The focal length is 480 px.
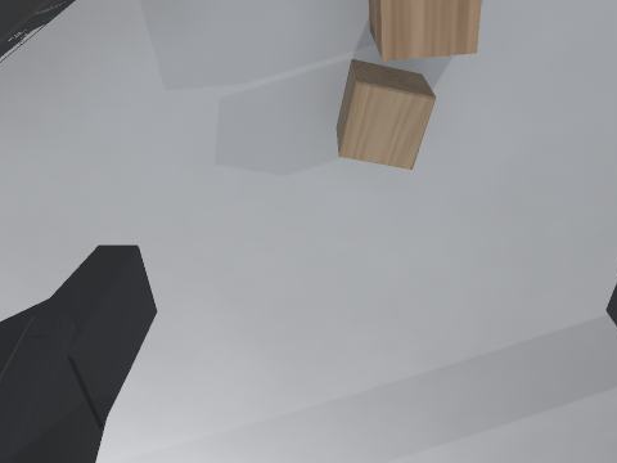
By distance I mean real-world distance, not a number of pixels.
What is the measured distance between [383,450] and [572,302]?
19.1 cm

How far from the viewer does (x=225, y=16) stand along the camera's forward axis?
201 millimetres

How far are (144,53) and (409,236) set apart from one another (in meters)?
0.156

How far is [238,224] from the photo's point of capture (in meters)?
0.259

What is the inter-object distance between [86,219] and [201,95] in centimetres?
9.4

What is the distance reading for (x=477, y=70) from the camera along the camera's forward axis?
0.689 ft

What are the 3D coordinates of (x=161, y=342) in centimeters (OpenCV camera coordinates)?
(-9.2, 7.0, 31.1)

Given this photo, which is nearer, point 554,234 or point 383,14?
point 383,14

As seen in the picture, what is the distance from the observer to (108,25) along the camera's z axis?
0.204m

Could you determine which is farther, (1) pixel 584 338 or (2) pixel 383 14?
(1) pixel 584 338

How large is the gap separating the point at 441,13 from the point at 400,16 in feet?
0.044

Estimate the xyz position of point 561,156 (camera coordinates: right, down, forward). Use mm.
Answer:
(127, -38, 233)

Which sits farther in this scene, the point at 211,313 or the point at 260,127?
the point at 211,313

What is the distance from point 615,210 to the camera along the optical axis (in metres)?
0.251

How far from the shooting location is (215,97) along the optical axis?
8.66 inches

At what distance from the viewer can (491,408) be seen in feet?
1.151

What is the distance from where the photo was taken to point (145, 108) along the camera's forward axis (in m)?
0.224

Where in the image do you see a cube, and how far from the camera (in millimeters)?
(383,115), 189 millimeters
